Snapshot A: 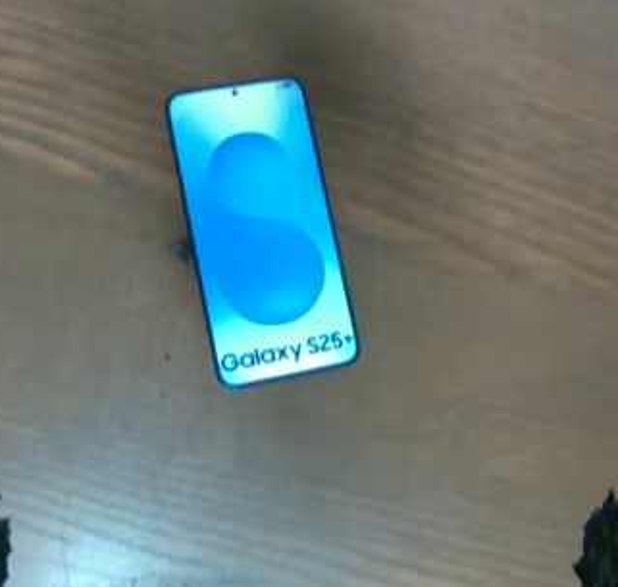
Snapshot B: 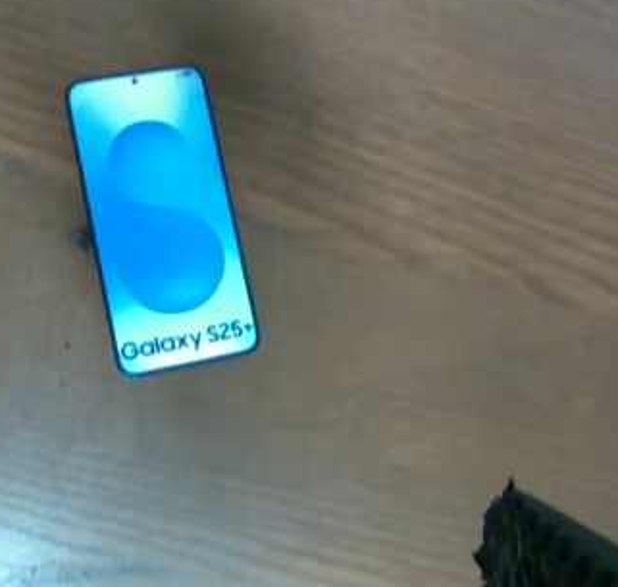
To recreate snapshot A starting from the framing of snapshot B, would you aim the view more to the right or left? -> left
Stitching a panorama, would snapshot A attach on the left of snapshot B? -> yes
